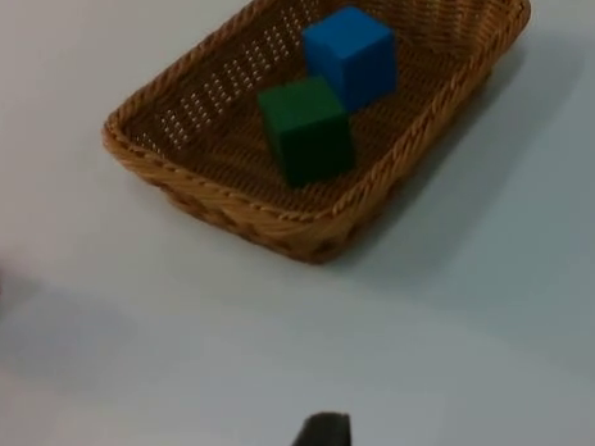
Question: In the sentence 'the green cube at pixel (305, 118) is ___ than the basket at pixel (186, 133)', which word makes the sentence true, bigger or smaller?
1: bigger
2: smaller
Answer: 2: smaller

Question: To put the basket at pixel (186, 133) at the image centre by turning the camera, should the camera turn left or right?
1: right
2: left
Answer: 2: left

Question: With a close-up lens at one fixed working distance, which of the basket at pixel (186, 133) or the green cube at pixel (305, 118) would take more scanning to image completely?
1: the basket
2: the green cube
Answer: 1: the basket

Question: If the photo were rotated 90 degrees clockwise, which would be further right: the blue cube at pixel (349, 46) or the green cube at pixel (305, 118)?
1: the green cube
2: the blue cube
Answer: 2: the blue cube

